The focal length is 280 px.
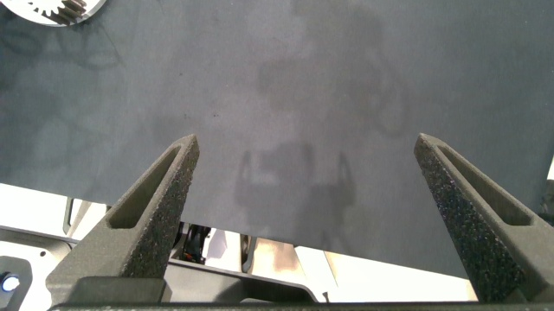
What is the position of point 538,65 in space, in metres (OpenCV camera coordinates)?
(0.282, -0.099, 0.306)

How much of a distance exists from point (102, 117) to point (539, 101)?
19.09 inches

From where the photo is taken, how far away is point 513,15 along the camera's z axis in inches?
11.93

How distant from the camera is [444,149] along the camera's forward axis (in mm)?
111

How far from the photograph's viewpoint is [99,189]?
1.042 ft

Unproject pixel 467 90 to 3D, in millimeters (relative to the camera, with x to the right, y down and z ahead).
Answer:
(205, -73, 308)

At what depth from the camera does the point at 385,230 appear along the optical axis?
1.042ft

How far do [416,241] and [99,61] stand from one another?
409 millimetres

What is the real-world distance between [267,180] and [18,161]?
0.28 m

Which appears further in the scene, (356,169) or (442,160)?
(356,169)

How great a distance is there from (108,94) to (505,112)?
44.1 cm

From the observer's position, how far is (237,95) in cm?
31.0

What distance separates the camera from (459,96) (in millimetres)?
308

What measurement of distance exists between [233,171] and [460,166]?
0.800ft

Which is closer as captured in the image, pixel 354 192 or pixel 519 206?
pixel 519 206

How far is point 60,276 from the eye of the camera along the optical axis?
0.209 feet

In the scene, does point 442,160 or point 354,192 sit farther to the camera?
point 354,192

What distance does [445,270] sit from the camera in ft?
1.05

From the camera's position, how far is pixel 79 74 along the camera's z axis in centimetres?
31.0

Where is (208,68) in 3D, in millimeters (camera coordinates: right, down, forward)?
(-80, -96, 308)

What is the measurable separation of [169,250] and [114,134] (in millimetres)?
271
